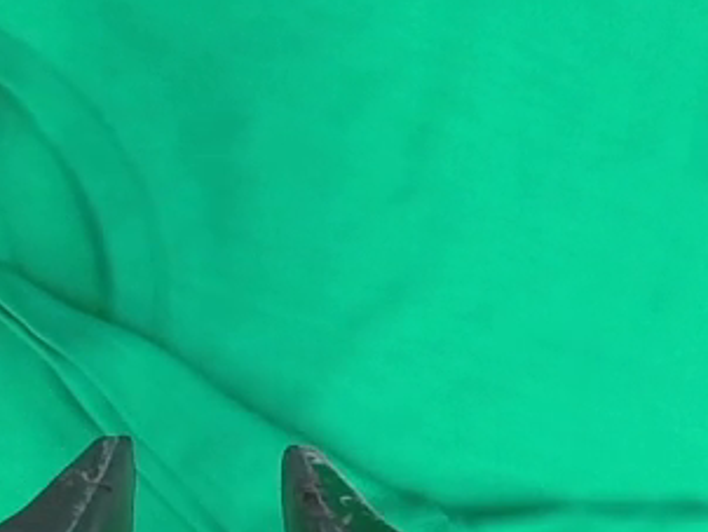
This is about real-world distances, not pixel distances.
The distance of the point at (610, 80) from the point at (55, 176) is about 216 mm.
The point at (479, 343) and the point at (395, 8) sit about 126 mm from each other.
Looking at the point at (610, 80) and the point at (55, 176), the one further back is the point at (610, 80).
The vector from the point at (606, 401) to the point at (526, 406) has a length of 37 mm.
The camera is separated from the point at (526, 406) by 365 mm.
